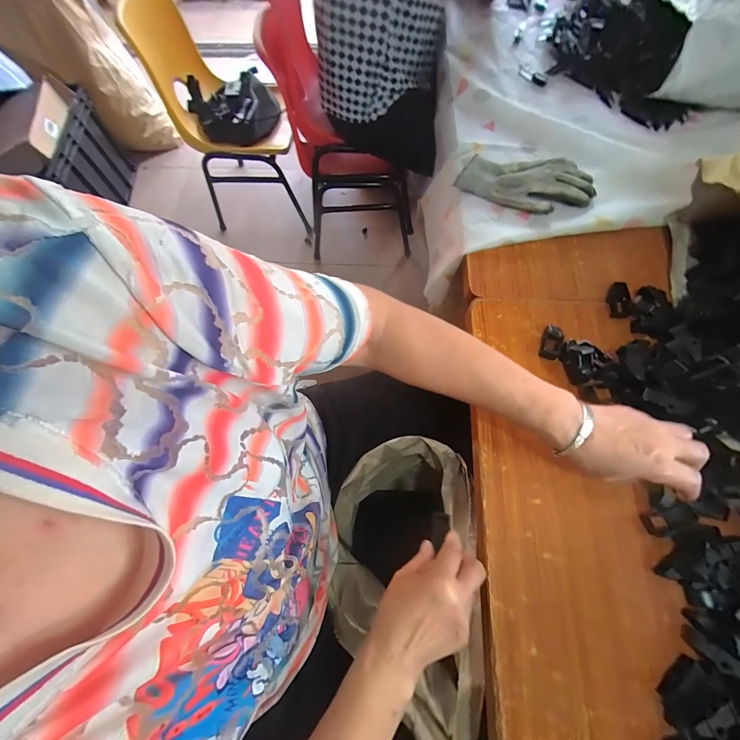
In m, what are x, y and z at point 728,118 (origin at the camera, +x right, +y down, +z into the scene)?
(0.646, -0.453, 0.595)

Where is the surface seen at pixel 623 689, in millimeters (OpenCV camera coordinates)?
(250, 315, 326)

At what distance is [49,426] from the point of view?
0.15 m

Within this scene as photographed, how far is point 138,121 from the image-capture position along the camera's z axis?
129.6 cm

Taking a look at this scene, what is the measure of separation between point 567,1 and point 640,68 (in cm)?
30.0

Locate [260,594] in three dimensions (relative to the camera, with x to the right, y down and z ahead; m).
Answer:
(-0.082, 0.168, 0.247)

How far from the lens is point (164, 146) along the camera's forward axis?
54.90 inches

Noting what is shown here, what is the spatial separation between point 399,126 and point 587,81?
396 mm

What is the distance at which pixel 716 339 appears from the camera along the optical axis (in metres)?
0.42

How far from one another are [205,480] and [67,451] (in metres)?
0.09

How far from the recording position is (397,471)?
65.9cm

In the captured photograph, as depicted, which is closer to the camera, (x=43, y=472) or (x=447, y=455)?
(x=43, y=472)

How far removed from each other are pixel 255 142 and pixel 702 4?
1.00 meters

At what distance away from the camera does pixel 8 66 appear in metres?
1.13

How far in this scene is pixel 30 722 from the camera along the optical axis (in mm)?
141

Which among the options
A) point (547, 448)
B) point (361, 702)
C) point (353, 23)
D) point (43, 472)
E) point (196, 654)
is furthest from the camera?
point (353, 23)

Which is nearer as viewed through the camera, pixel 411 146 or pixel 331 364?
pixel 331 364

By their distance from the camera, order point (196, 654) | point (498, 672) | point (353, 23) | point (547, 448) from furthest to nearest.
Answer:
point (353, 23) > point (547, 448) > point (498, 672) > point (196, 654)

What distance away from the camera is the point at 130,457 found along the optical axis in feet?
0.57

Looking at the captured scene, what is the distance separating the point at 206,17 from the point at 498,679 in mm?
2485

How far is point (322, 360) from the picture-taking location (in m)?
0.28

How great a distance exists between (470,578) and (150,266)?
1.239 feet

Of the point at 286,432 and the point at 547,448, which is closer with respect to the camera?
the point at 286,432
